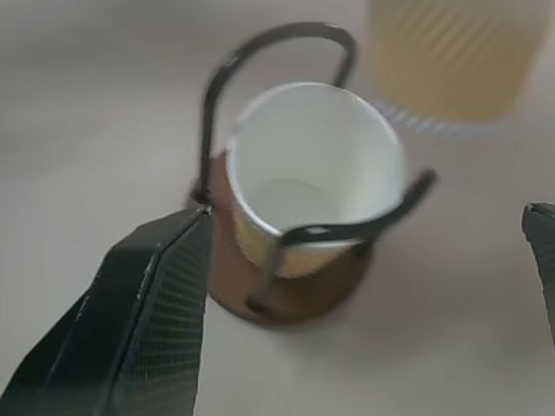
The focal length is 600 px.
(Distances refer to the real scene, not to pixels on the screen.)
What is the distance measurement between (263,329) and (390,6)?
0.606 feet

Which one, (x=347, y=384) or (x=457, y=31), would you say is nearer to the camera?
(x=457, y=31)

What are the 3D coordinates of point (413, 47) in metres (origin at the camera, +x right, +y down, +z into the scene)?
(0.044, -0.052, 0.187)

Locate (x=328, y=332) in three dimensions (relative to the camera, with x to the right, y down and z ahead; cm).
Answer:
(2.7, 6.5, 31.8)

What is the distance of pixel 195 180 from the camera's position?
0.33 meters

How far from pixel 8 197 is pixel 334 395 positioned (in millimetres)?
198

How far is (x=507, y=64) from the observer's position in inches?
7.14

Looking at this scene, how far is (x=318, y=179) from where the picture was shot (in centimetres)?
32.8

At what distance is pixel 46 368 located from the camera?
64 mm

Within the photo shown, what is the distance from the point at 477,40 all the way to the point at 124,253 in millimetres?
138

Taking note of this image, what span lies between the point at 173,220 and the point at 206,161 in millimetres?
233

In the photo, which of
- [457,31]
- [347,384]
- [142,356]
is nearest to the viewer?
[142,356]

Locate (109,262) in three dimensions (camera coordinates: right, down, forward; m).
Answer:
(-0.021, 0.007, 0.077)

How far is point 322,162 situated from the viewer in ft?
1.02

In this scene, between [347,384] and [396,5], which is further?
[347,384]

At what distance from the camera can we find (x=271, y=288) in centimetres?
31.3

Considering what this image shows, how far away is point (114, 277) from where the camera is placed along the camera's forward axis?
7.4 centimetres

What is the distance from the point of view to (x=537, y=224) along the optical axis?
97mm

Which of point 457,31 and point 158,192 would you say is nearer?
point 457,31

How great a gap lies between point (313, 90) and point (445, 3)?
92 millimetres

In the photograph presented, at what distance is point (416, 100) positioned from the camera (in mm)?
198

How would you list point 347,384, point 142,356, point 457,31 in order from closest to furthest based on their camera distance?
1. point 142,356
2. point 457,31
3. point 347,384
